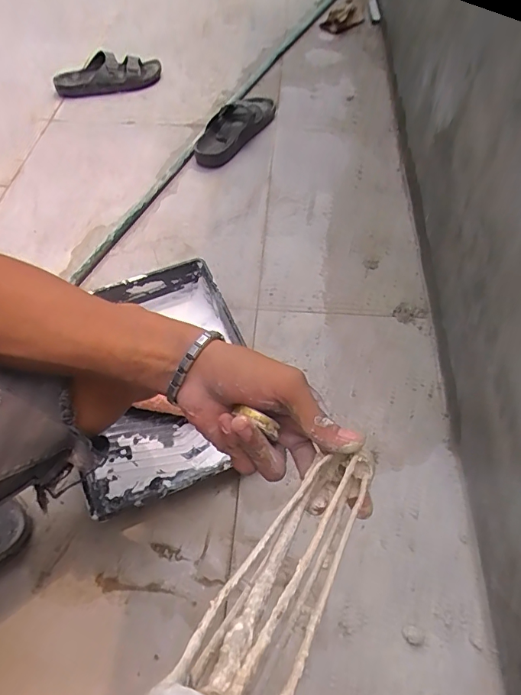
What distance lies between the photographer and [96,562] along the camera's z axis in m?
0.57

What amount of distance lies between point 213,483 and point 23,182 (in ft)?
2.78

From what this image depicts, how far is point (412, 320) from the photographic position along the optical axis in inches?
30.82

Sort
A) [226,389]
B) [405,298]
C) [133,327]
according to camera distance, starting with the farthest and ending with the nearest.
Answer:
[405,298], [133,327], [226,389]

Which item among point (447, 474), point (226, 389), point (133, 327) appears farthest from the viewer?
point (447, 474)

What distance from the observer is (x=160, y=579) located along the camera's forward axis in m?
0.55

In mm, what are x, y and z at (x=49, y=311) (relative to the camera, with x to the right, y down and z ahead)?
(-171, -29, 355)

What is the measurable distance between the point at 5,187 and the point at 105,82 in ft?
1.42

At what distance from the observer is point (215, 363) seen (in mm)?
308

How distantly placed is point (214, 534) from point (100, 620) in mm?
165

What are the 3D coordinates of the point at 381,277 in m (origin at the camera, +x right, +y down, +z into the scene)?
(0.234, -0.135, 0.850)

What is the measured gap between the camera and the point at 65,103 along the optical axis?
1.19 meters

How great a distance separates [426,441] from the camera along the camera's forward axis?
2.174 ft

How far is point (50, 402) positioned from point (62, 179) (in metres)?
0.83

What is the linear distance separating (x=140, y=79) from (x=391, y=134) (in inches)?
27.69

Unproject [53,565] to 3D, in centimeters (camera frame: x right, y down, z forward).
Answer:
(-26.6, 28.1, 56.6)

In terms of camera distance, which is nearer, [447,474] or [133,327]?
[133,327]

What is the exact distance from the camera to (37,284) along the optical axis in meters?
0.37

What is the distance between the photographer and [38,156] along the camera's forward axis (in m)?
1.07

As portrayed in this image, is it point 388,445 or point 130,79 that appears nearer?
point 388,445

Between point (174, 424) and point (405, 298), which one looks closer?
point (174, 424)

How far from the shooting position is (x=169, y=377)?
326 mm

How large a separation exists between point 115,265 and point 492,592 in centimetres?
80.9
